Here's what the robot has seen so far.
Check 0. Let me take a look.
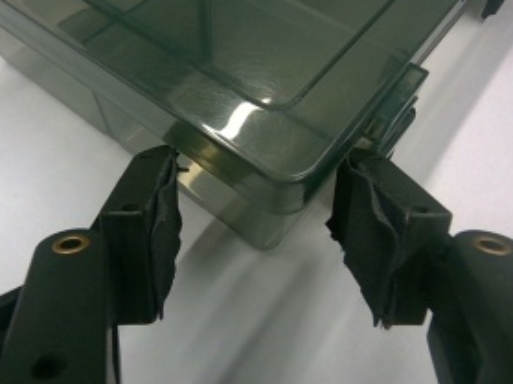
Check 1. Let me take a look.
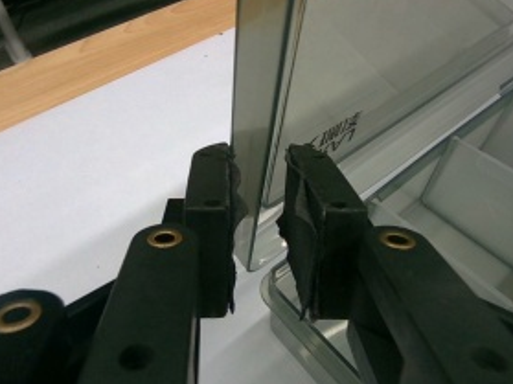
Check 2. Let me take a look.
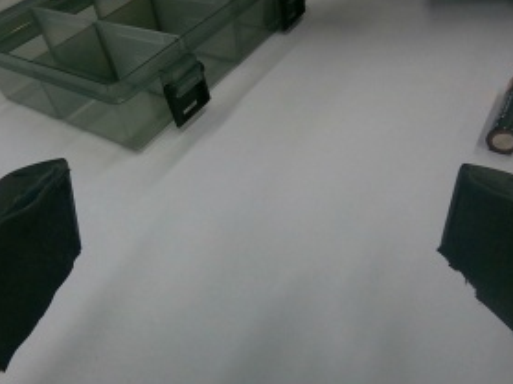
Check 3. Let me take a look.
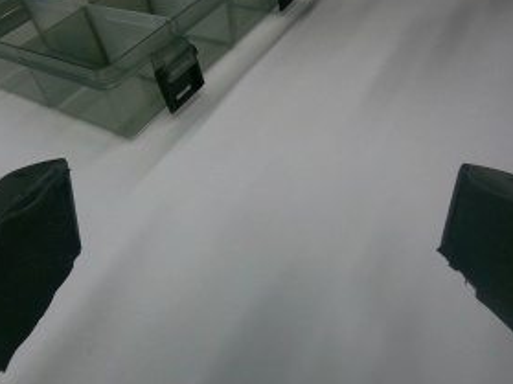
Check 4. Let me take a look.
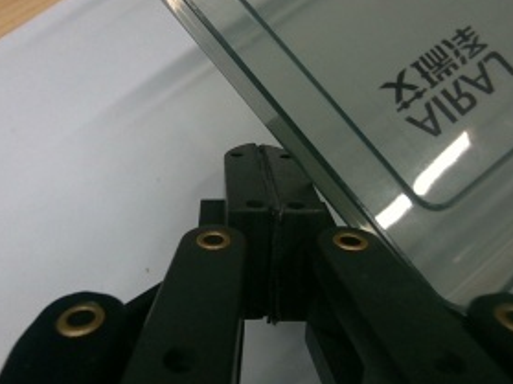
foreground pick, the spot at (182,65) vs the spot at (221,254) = the spot at (221,254)
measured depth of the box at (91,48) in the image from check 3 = 22.9 cm
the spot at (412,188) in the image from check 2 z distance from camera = 17.8 cm
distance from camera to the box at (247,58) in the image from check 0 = 8.6 cm
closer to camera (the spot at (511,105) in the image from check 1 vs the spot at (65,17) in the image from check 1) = the spot at (511,105) in the image from check 1
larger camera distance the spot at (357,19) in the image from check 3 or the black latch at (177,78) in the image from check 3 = the spot at (357,19) in the image from check 3
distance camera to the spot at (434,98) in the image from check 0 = 15.2 cm
